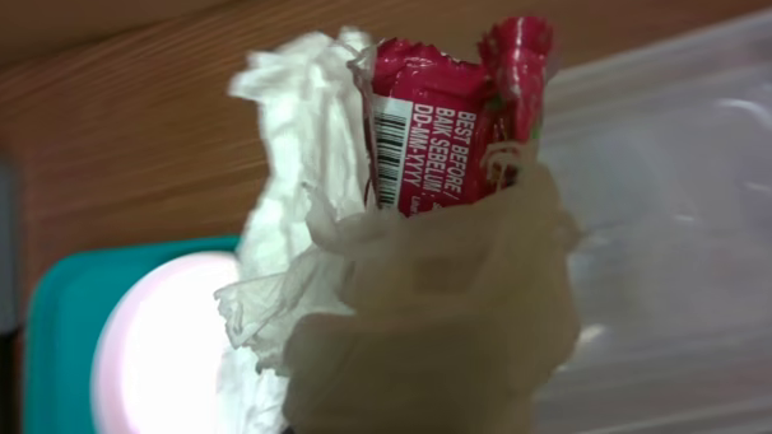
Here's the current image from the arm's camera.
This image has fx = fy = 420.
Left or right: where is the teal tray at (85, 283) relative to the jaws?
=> left
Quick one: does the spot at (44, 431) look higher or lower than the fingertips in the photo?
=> lower
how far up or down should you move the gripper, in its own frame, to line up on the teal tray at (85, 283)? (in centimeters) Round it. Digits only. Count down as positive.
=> 15
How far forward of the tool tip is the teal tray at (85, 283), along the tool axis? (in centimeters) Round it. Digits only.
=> 23
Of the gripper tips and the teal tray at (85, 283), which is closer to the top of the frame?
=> the teal tray at (85, 283)
